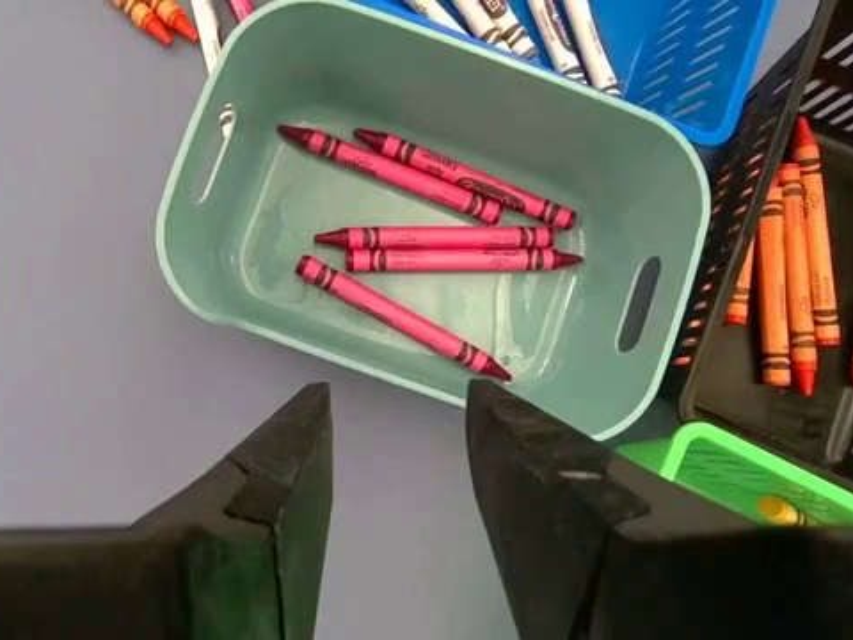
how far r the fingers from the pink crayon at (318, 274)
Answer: Approx. 11.5 centimeters.
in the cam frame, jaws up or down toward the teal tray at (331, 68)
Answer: Up.
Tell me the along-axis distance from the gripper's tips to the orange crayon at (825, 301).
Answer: Approx. 11.7 centimeters.
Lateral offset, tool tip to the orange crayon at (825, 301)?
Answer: Right by 17.6 centimeters.
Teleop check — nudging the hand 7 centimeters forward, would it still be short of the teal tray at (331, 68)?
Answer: Yep.
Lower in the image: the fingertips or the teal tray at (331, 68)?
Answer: The fingertips.
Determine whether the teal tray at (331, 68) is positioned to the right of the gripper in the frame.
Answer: Nope.
